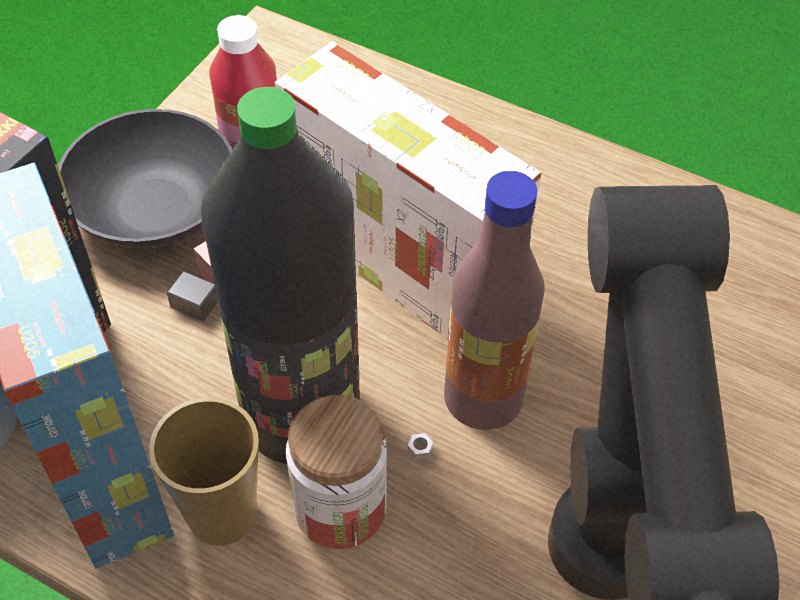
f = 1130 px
Input: Could you estimate how far the bowl at pixel 143,176 is from the camera? Reply in plain English.
Output: The depth of the bowl at pixel 143,176 is 97 cm.
Input: So how far away from us is the nut at pixel 423,440 in this picture? Reply in plain English.
Output: From the viewpoint of this photo, the nut at pixel 423,440 is 82 cm away.
Input: Need to know how much deeper pixel 744,9 is than the cup at pixel 208,460. Reply in plain English.
Output: With the cup at pixel 208,460 set to zero depth, pixel 744,9 sits at 160 cm.
Input: What's the z-distance of the block at pixel 192,296 from the camera? Reply in plain English.
Output: The block at pixel 192,296 lies at roughly 88 cm from the camera.
Input: Find the depth of pixel 325,456. Reply in plain English.
Output: Pixel 325,456 appears at a camera distance of 70 cm.
Input: Along the viewing direction, how far away is pixel 130,484? Reply in plain English.
Output: From the look of it, pixel 130,484 is 70 cm from the camera.
Input: For the log: distance between the cup at pixel 208,460 and the nut at pixel 423,440? Reply in plain English.
Output: The Euclidean distance from the cup at pixel 208,460 to the nut at pixel 423,440 measures 16 cm.
